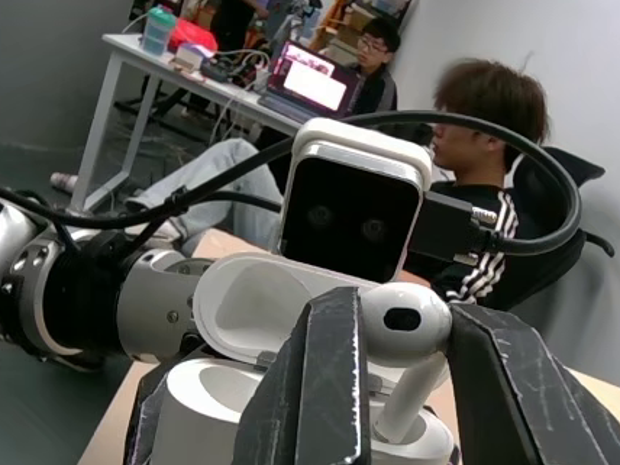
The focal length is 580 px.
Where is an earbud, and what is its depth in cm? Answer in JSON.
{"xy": [406, 317], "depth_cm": 9.8}
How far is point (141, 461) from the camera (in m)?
0.150
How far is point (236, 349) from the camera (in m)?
0.161
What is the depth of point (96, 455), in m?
0.312
